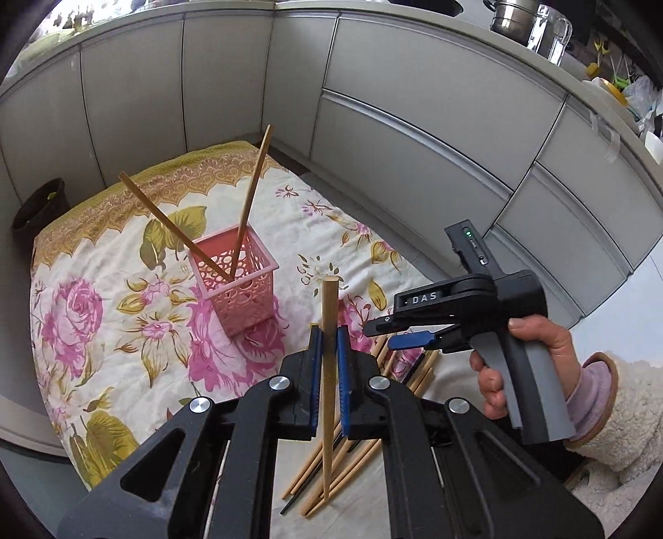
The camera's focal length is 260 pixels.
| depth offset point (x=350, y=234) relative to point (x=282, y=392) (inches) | 13.9 |
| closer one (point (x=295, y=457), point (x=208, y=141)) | point (x=295, y=457) |
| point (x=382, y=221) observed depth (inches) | 37.5 |
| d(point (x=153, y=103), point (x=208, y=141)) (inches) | 13.9 |
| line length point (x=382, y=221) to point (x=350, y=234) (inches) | 22.1 |
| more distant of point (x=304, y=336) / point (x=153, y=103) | point (x=153, y=103) |
